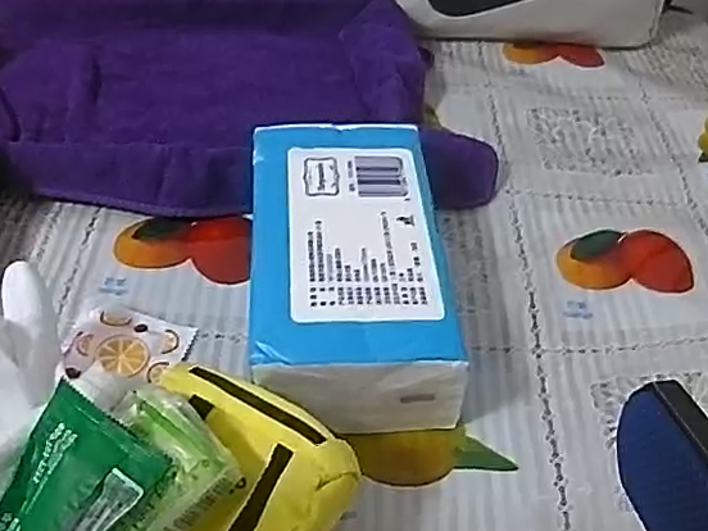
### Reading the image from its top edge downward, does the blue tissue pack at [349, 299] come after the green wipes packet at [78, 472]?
No

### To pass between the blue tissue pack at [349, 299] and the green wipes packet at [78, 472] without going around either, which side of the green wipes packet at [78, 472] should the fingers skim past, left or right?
Right

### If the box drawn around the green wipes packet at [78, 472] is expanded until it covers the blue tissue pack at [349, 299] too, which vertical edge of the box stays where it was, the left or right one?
Left

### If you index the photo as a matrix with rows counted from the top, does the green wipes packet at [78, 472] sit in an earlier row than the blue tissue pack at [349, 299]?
No

